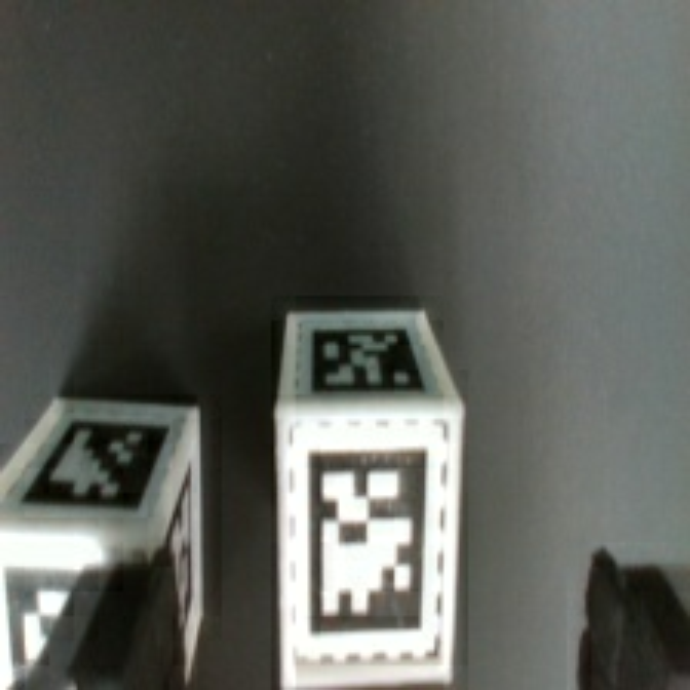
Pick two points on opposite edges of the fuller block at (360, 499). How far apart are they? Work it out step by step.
True size ~ 3.0 cm
Endpoints: (278, 499), (457, 499)
Size in the image = 457 - 278 = 179 px
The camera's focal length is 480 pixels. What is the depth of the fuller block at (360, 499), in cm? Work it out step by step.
Depth = focal length * true size / size in the image = 480 * 3.0 / 179 = 8.0 cm
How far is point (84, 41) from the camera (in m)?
0.09
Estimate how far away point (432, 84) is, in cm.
9.9
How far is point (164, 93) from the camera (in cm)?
9.6
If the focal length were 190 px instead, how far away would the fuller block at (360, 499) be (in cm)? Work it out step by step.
Depth = focal length * true size / size in the image = 190 * 3.0 / 179 = 3.2 cm
